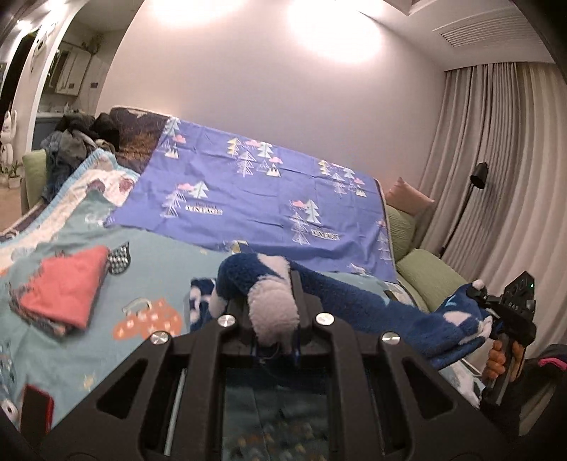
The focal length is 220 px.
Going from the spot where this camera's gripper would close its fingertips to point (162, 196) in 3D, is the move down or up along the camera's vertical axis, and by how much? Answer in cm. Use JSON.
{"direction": "up", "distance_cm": 16.9}

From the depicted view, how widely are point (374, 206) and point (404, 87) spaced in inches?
41.73

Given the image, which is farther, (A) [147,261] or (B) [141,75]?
(B) [141,75]

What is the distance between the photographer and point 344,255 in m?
1.047

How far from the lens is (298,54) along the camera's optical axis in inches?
47.12

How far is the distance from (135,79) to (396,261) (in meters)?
2.403

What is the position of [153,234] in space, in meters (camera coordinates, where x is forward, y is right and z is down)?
(0.651, -0.407, 0.031)

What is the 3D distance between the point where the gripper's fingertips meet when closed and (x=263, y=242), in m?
0.758

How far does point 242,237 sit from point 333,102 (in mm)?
1147

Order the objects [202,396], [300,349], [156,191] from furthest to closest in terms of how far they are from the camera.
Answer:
[156,191]
[300,349]
[202,396]

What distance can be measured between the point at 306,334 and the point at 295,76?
1.596m

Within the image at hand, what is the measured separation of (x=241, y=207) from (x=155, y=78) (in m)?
1.235

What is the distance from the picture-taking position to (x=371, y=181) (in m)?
1.466

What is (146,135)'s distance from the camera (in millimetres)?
1066

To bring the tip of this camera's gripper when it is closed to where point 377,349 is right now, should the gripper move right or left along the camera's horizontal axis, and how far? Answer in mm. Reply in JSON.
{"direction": "right", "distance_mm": 38}

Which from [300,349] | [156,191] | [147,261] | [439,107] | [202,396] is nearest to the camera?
[202,396]

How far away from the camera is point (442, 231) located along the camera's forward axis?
4.176ft

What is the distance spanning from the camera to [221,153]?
1190 millimetres

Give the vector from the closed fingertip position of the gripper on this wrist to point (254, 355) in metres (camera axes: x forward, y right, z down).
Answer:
(-0.062, -0.007, 0.013)

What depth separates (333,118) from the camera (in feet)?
4.445

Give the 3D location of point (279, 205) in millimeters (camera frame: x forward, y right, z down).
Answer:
(1097, 22, -99)

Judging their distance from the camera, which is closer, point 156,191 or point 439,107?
point 156,191

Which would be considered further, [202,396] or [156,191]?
[156,191]

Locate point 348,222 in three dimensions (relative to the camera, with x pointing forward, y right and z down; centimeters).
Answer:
(121.2, 42.2, -1.6)

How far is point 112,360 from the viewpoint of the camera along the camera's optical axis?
0.238 metres

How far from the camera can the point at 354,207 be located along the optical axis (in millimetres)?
1288

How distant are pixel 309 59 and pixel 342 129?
57.8 centimetres
